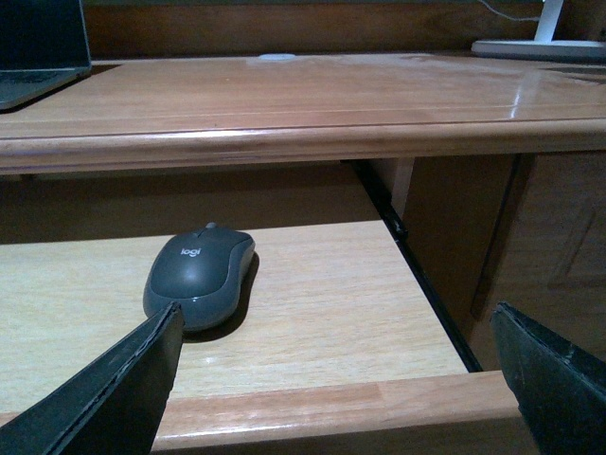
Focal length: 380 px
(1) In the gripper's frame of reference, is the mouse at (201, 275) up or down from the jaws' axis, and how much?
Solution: It's 5.2 centimeters down in the gripper's frame.
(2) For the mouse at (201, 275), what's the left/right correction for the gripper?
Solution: Approximately 6.3 centimeters left.
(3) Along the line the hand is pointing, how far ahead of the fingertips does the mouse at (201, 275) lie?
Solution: 8.8 centimeters along the approach axis.
